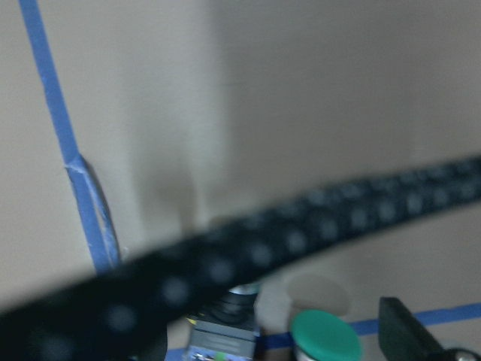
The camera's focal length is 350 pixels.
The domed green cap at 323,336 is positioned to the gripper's right.
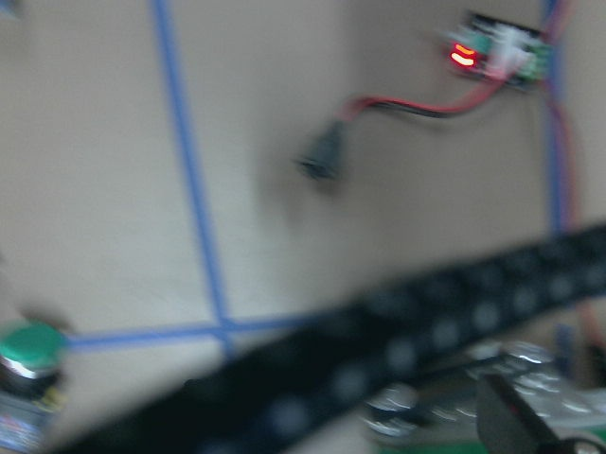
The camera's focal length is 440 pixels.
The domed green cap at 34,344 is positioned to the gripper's left.
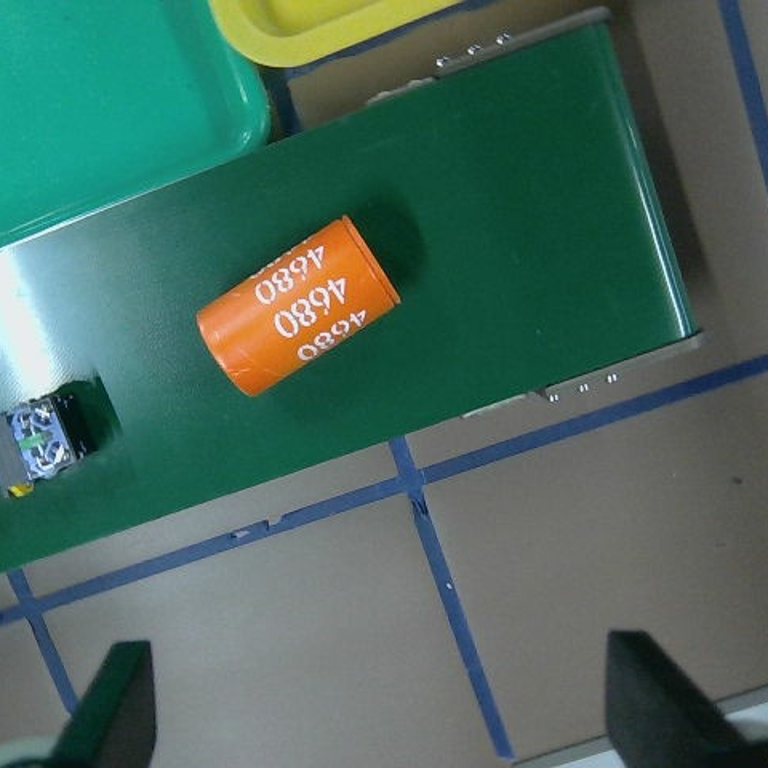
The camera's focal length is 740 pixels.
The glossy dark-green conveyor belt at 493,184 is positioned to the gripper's right.
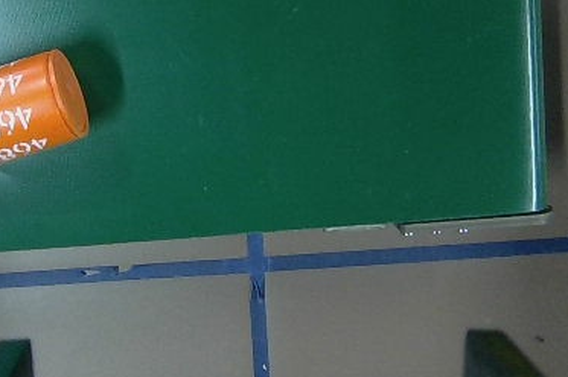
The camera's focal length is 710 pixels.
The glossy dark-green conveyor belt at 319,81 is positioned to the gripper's right.
